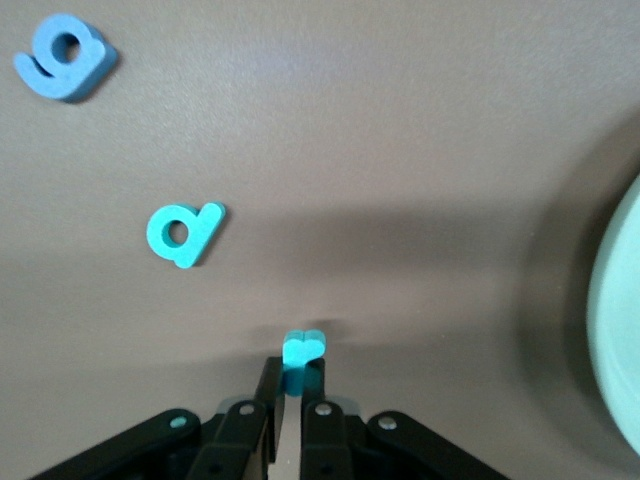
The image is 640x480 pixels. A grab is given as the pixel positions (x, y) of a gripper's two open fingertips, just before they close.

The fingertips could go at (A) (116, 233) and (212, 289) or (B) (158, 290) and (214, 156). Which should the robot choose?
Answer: B

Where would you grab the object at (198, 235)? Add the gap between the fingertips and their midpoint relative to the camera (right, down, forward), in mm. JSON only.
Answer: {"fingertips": [[137, 194], [233, 253]], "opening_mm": 48, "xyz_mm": [-59, -7, 166]}

